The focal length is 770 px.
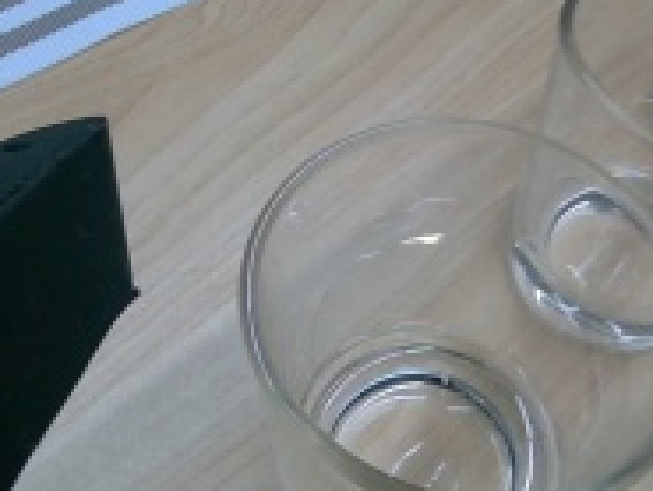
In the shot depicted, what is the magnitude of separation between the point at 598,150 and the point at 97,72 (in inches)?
7.26

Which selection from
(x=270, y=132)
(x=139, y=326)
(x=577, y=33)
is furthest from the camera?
(x=270, y=132)

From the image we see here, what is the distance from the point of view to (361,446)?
0.196m

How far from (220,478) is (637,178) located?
0.390 ft

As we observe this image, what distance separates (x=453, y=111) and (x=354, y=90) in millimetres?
36

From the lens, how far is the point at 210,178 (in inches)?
9.67

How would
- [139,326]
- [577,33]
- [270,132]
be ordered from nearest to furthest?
1. [577,33]
2. [139,326]
3. [270,132]

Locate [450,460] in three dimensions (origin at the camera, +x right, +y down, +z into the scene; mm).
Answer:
(31, 53, 194)

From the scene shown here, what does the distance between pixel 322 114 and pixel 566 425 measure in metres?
0.132

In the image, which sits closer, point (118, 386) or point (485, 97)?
point (118, 386)

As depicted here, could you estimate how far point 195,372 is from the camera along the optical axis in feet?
0.682

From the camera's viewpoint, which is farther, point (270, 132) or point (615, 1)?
point (270, 132)

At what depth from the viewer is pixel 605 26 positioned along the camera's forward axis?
0.603ft

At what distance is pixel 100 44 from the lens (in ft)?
0.922

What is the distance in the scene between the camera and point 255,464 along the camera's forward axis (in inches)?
7.63

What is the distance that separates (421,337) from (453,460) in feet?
0.105

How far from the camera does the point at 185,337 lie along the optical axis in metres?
0.214

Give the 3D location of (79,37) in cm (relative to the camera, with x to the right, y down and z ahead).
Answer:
(-8.7, -7.5, 28.2)

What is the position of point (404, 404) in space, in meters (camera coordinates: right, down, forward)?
(0.021, 0.041, 0.203)

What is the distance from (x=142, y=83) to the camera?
0.270 m

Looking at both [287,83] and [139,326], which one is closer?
[139,326]

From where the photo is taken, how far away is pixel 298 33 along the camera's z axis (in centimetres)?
28.9

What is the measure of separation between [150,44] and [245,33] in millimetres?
34
